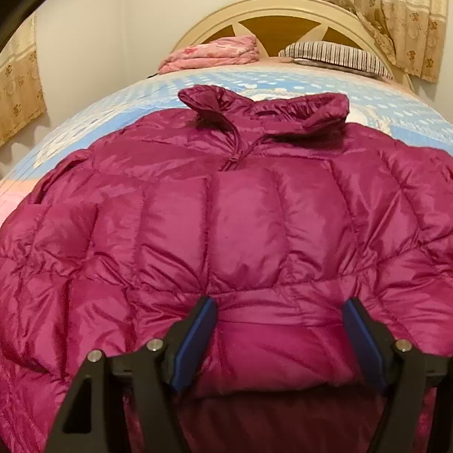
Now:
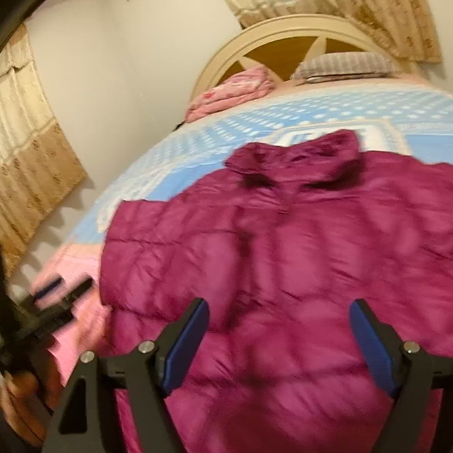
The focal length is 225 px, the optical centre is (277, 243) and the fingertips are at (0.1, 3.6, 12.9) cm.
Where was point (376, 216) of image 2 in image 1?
[358, 184]
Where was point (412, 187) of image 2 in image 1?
[404, 164]
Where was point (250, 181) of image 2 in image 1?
[202, 123]
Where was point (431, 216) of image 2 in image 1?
[429, 202]
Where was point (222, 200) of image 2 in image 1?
[162, 136]
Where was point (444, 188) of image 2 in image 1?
[443, 174]
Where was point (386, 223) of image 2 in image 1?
[369, 197]
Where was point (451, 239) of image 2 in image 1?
[451, 236]
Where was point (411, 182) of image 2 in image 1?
[402, 159]
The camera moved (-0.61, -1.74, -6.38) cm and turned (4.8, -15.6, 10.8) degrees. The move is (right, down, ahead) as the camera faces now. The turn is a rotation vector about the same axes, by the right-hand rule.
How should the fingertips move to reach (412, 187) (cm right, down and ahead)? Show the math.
In image 1: (404, 164)
Lens distortion: large, but it has little effect on this depth
With the camera's turn undone = (404, 164) rotated by (-4.8, 15.6, -10.8) degrees = (475, 138)
Shift in x = 475 - 412 = 63 px
Pixels from centre = 475 - 277 = 198 px
Depth = (focal length * move right - pixels from centre * move ahead) / shift = (225 * (-0.61) - 198 * (-6.38)) / 63 = (-137.25 - (-1263.24)) / 63 = 1125.99 / 63 = 17.9 cm
Right of the camera: about 12.7 cm
Down from the camera: about -5.2 cm
Offset = (right, down, depth) - fingertips = (12.7, -5.2, 17.9) - (0.1, 3.6, 12.9) = (12.6, -8.8, 5.0) cm
Between the fingers? no
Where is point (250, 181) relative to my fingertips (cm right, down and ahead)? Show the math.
In image 1: (202, 123)
Lens distortion: too large to triangulate
Estimated depth: about 32.1 cm
Right of the camera: about -3.9 cm
Down from the camera: about -9.1 cm
Offset = (right, down, depth) - fingertips = (-3.9, -9.1, 32.1) - (0.1, 3.6, 12.9) = (-4.0, -12.7, 19.2) cm
Between the fingers? no
